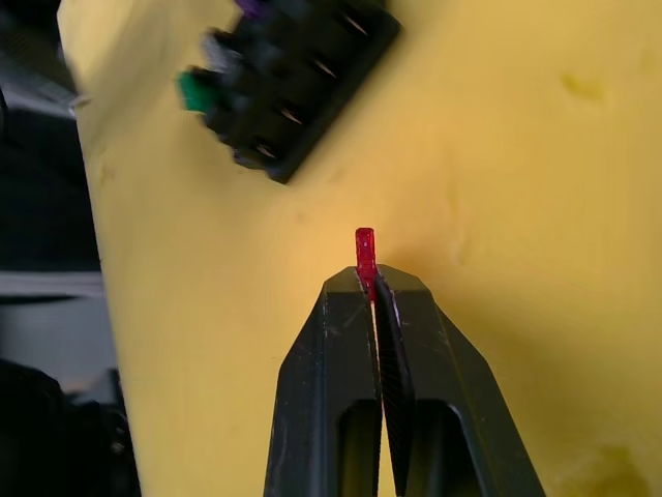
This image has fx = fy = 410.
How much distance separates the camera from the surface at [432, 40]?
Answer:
around 4.7 in
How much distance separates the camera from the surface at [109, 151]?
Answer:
around 11.1 in
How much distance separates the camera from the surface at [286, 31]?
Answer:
around 4.8 in
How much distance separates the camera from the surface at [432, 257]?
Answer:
around 4.3 in
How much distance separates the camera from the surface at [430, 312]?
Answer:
around 2.9 in
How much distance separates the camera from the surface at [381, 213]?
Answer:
around 4.9 in
